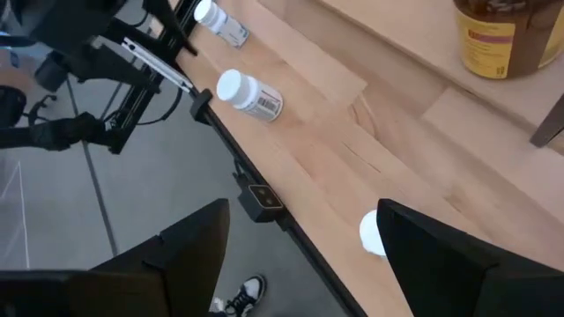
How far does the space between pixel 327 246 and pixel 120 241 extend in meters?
2.400

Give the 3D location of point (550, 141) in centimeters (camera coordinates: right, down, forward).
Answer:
(23.8, -1.8, 25.1)

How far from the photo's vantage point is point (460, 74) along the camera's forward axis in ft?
0.867

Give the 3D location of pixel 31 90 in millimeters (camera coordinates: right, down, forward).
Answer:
(-3427, -989, 3923)

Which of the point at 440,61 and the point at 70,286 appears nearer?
the point at 70,286

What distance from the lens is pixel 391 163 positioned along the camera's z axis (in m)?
0.327

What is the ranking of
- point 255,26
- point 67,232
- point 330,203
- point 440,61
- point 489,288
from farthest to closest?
point 67,232
point 255,26
point 330,203
point 440,61
point 489,288

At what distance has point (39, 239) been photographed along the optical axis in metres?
3.299

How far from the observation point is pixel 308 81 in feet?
1.350

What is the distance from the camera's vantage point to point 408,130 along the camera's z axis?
323 millimetres

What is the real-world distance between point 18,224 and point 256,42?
193.33 inches

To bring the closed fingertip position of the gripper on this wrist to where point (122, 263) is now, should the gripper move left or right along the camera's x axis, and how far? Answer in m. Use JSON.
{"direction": "left", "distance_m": 0.044}

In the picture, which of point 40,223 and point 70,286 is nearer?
point 70,286

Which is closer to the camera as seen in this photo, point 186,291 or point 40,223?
point 186,291

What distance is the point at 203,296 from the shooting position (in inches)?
3.16

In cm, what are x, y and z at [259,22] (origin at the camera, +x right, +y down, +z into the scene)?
(-3.5, -24.0, 49.2)

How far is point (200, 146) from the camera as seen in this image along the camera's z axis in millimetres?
1884

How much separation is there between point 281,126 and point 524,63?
282mm

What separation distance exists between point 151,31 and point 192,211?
132.1cm

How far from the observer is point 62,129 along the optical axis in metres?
0.611

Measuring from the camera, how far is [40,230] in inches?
131.05

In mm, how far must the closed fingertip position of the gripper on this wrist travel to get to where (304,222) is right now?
279

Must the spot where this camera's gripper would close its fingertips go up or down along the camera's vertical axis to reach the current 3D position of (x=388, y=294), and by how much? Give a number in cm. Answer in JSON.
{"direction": "down", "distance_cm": 12.5}

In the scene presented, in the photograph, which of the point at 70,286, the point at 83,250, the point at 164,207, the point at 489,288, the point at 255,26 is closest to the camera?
the point at 70,286

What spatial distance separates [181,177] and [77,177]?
176.0cm

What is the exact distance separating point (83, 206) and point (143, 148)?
1.092m

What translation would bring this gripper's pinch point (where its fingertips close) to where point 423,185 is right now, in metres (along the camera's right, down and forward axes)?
(0.142, 0.007, 0.196)
